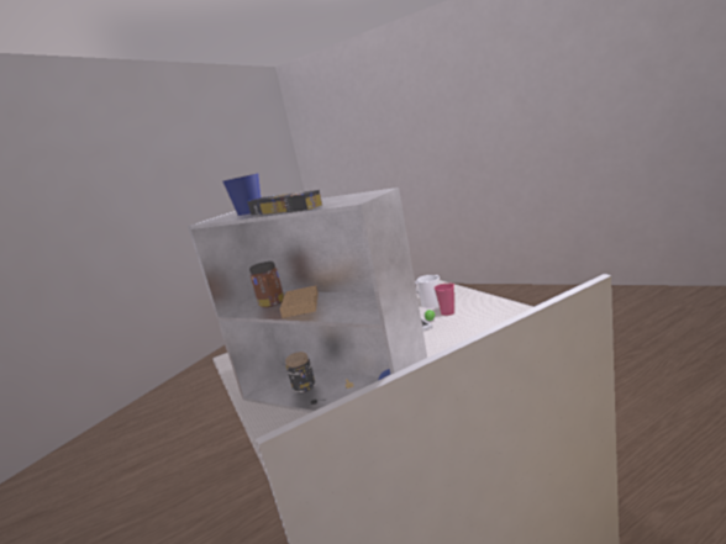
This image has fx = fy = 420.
Find out if the box @ (299,301) is farther than 1.9 m from the camera Answer: No.
distance from the cup @ (242,191) to the box @ (299,301)? Roughly is fine. Answer: 0.3 m.
Not the pixel distance, the real one: how far is the spot at pixel (436,323) from the spot at pixel (210,285)? Roughly is fine. Answer: 0.8 m.
Give me the direct distance from the spot at pixel (283,269) to the spot at pixel (105,519). Roughly is fine. Answer: 1.9 m.
What's the spatial distance between the spot at pixel (230,487) and the spot at pixel (651,417)? Roughly is fine. Answer: 2.1 m.
